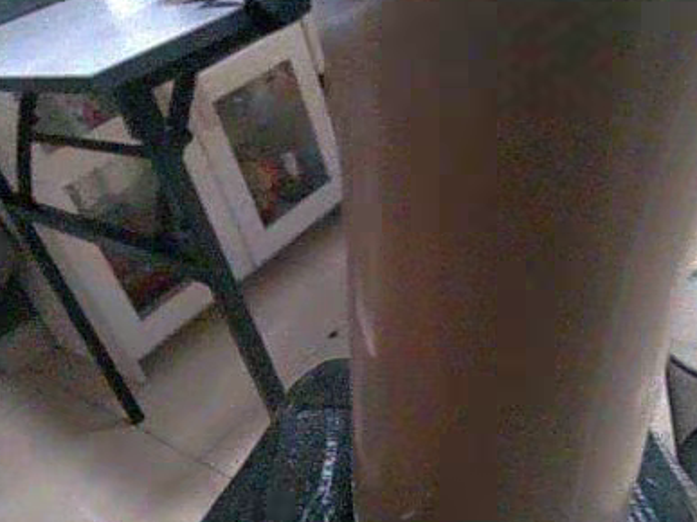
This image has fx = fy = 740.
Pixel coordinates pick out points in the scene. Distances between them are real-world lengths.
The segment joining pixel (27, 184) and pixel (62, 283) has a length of 184 mm.
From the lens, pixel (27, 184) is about 1087 mm away.
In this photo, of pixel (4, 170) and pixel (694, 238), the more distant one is pixel (4, 170).
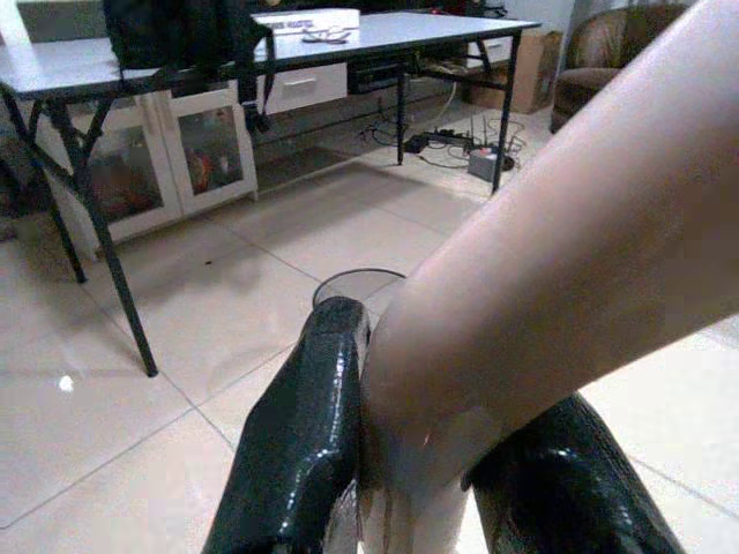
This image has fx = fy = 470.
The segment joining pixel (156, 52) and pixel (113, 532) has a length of 867 mm.
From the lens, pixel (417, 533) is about 77 mm away.
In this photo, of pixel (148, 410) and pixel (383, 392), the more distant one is pixel (148, 410).
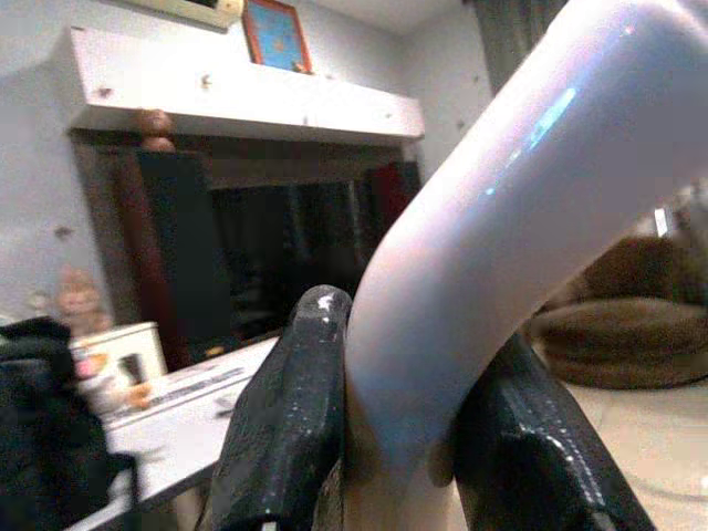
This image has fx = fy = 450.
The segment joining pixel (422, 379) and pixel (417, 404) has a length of 4 mm.
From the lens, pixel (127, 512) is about 576 mm away.
